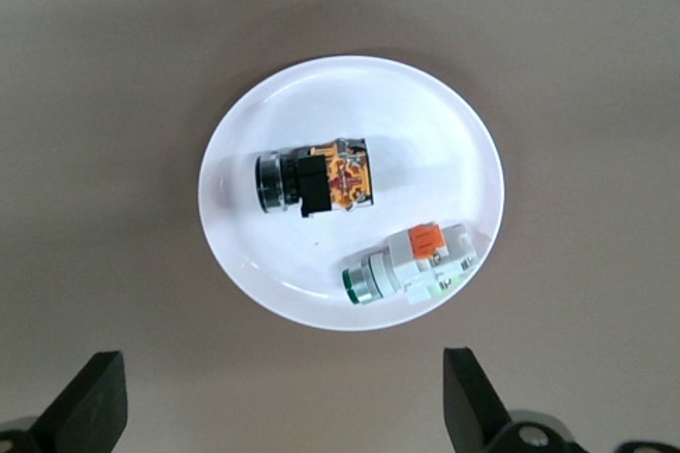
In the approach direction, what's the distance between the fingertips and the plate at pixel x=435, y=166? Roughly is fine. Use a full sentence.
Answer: Along the gripper's pointing direction, the plate at pixel x=435, y=166 lies ahead of the fingertips by 17 cm.
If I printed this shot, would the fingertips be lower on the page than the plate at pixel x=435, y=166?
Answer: Yes.
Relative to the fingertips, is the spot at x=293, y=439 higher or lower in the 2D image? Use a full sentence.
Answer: In the 2D image, the spot at x=293, y=439 appears lower than the fingertips.
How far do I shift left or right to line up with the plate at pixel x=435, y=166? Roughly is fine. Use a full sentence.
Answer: The horizontal offset in the image from the tool tip to the plate at pixel x=435, y=166 is 8 cm to the right.
